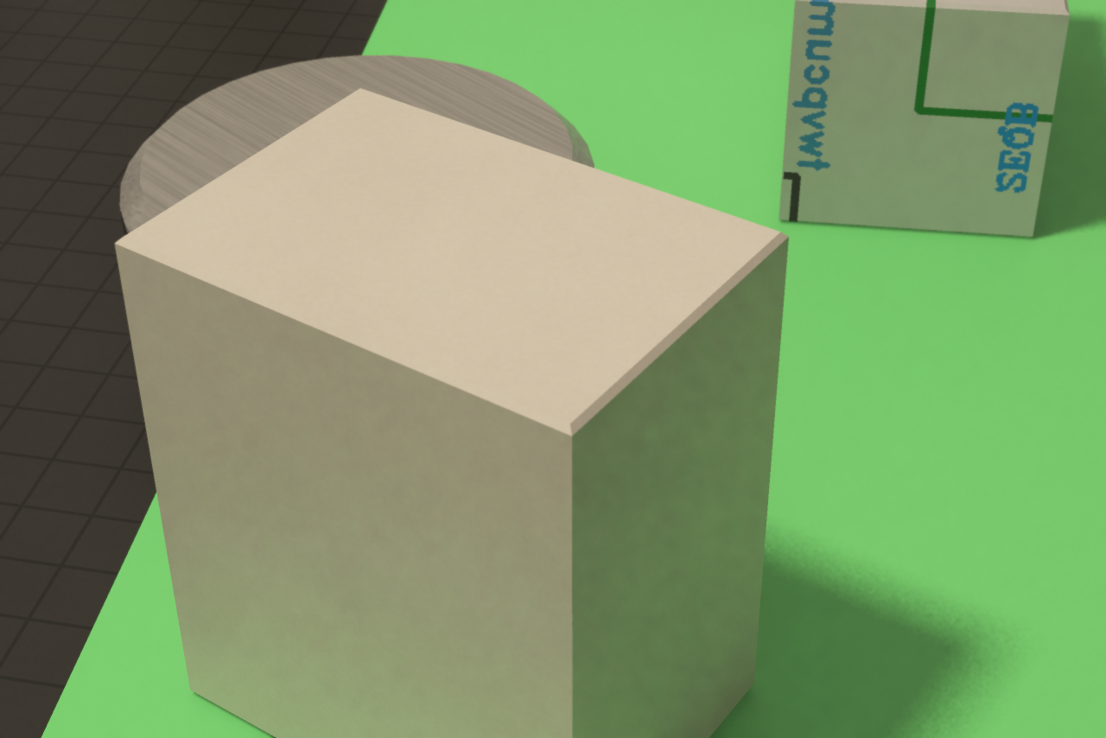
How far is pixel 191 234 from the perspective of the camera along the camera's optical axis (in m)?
0.239

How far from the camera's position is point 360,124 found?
0.855 feet

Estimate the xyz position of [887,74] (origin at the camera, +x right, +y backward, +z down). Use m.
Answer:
(0.064, -0.367, -0.056)

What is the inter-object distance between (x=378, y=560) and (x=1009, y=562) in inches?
4.60

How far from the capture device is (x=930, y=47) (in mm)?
362

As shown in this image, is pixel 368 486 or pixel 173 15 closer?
pixel 368 486

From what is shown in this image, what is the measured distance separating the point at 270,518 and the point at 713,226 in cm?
6.8

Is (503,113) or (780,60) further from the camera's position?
(780,60)

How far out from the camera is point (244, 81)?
14.41 inches

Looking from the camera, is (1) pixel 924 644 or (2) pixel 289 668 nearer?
(2) pixel 289 668

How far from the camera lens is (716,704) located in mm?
275

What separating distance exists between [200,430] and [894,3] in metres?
0.173

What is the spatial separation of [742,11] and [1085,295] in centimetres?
13.5

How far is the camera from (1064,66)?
443 millimetres

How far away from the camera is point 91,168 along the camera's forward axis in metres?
0.414

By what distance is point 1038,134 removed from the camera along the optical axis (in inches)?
14.57

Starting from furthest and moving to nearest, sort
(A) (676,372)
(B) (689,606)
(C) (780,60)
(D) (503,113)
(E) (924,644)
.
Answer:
(C) (780,60) > (D) (503,113) > (E) (924,644) > (B) (689,606) > (A) (676,372)

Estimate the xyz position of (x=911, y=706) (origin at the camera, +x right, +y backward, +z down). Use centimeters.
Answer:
(5.3, -28.3, 5.0)

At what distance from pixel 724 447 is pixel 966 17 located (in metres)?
0.147

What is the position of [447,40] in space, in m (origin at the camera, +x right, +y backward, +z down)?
(-0.025, -0.456, -0.078)

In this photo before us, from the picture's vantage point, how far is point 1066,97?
0.431 metres

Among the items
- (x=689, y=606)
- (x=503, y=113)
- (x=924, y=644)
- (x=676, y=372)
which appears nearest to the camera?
(x=676, y=372)

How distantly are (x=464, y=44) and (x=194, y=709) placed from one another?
215mm
